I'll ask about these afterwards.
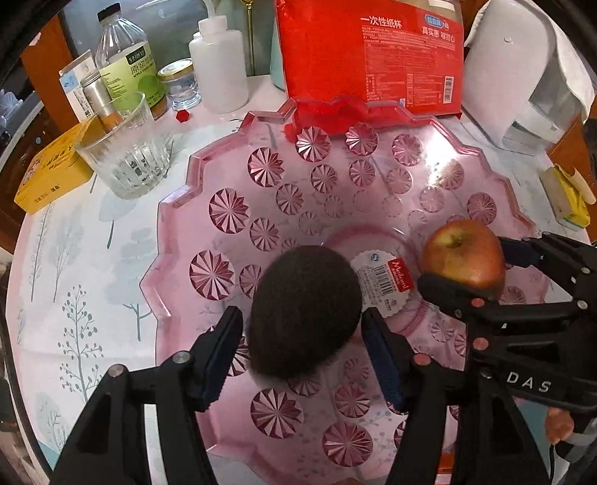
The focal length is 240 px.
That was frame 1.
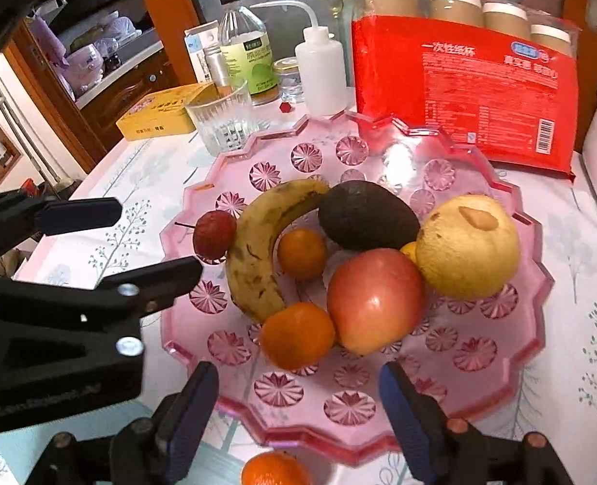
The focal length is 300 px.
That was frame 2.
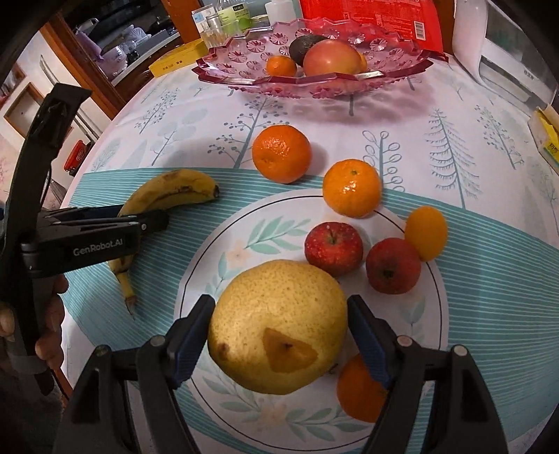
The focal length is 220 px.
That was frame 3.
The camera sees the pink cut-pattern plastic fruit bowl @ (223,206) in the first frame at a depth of 143 millimeters.
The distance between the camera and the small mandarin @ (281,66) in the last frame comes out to 198 millimeters.
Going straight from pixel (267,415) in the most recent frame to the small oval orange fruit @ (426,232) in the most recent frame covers 159 millimeters.
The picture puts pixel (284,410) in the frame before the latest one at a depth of 136 millimeters.
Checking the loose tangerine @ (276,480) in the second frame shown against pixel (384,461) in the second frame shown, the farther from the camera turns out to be pixel (384,461) in the second frame shown.
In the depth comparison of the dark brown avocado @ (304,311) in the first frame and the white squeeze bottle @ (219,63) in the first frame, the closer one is the dark brown avocado.
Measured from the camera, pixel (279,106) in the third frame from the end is 267 millimeters away.
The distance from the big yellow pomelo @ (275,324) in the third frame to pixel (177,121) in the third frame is 303 millimeters.
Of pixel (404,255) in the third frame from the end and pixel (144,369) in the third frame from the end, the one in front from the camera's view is pixel (144,369) in the third frame from the end.
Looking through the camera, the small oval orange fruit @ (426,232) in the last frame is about 108 millimeters away.
